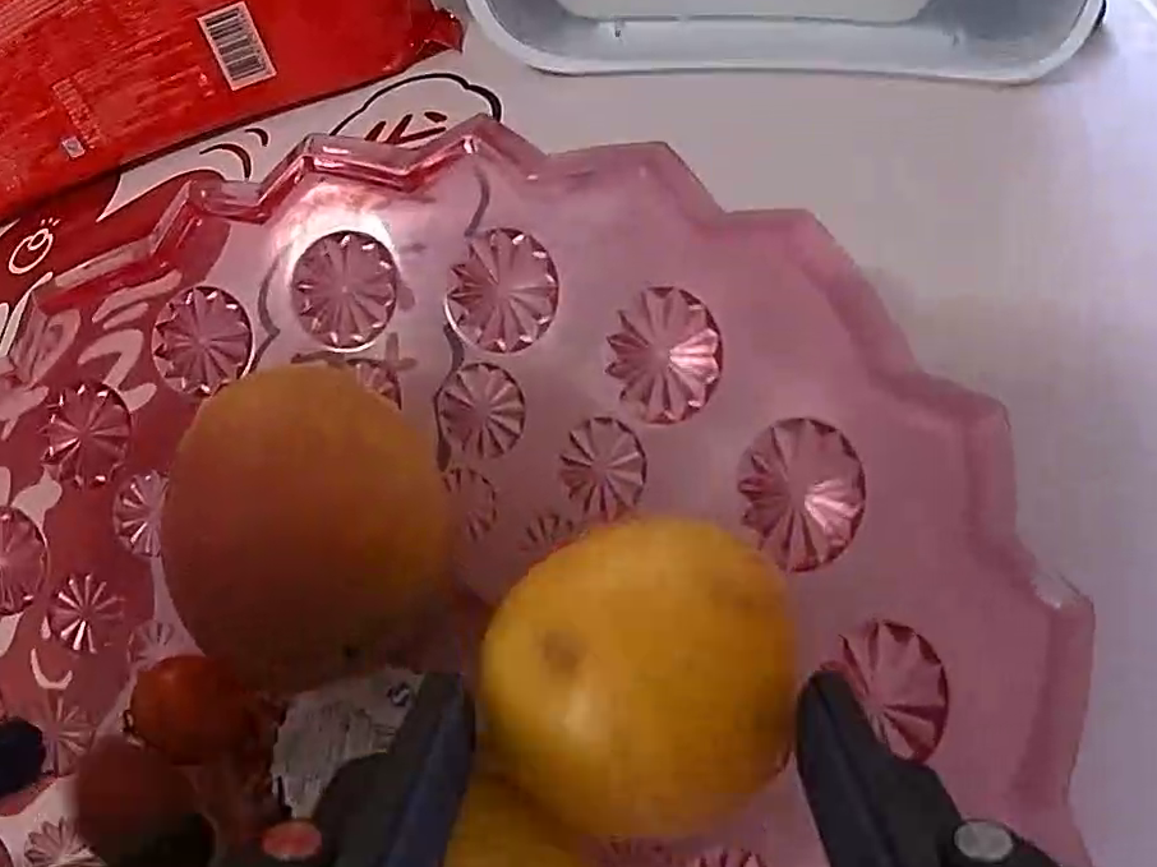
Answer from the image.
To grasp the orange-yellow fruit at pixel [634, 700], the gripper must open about 4.7cm.
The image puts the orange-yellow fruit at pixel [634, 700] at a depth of 10.5cm.
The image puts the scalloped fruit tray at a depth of 17.4cm.
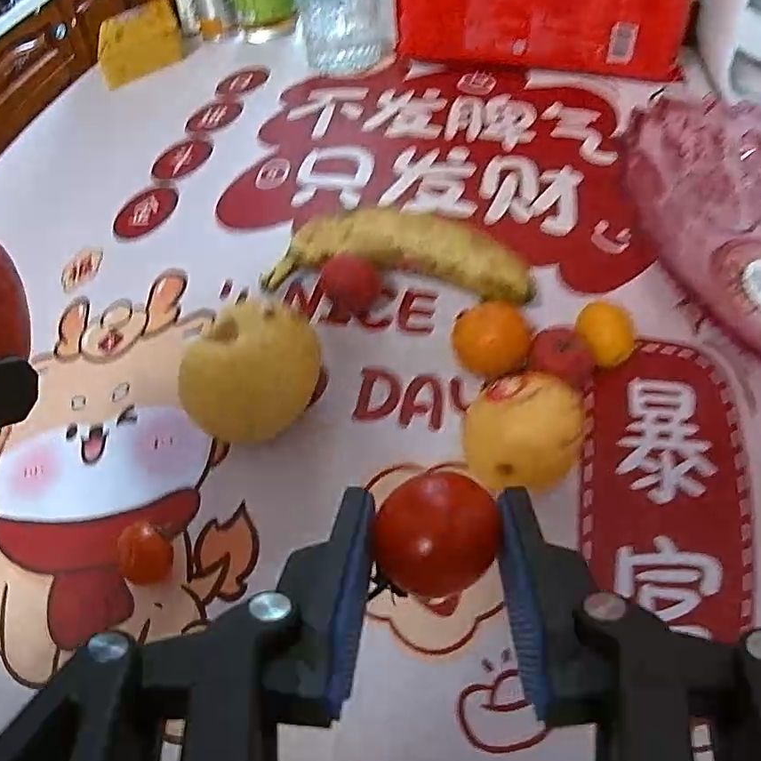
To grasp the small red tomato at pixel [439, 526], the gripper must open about 2.7cm.
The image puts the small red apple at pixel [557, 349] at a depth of 26.4cm.
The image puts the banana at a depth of 29.8cm.
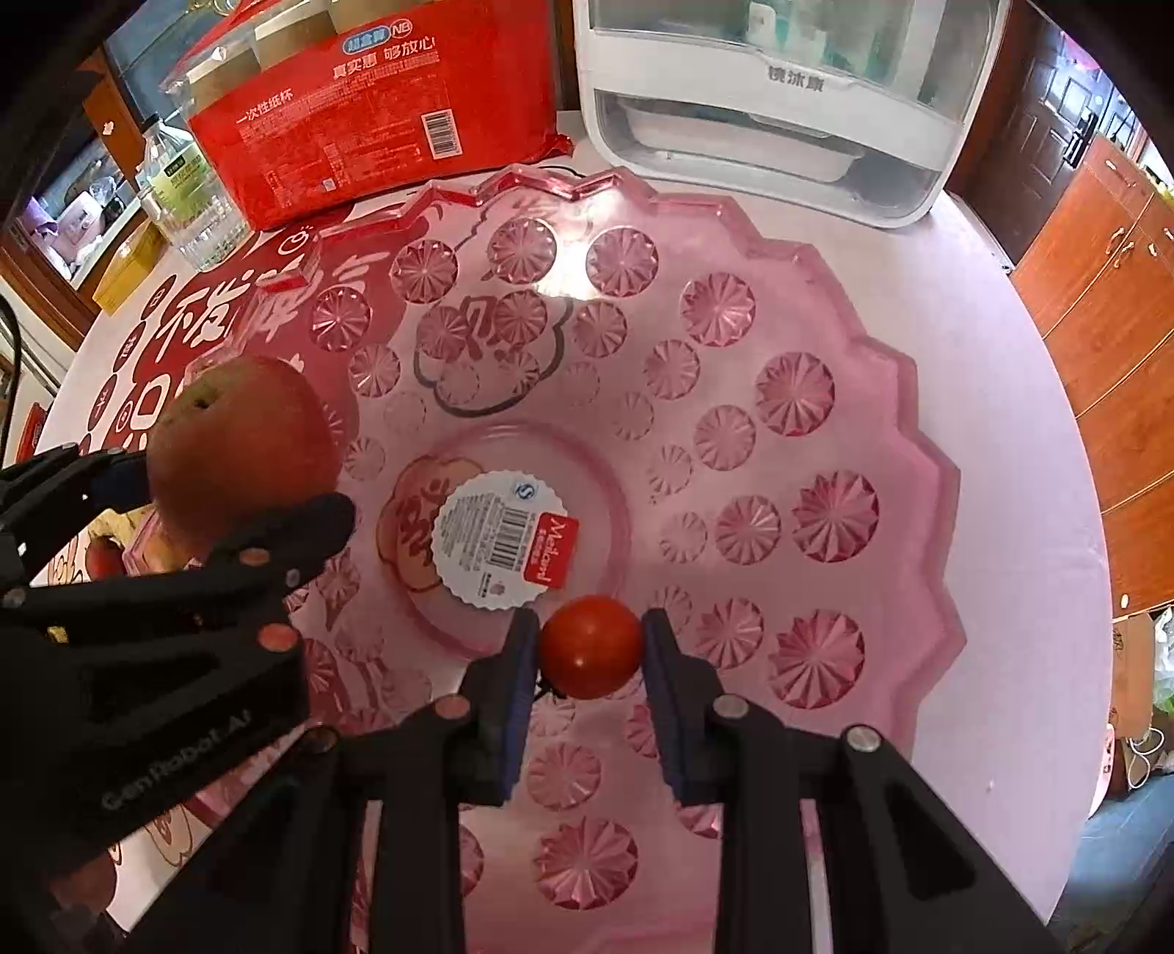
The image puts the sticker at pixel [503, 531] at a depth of 16.5cm.
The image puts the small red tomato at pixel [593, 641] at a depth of 10.5cm.
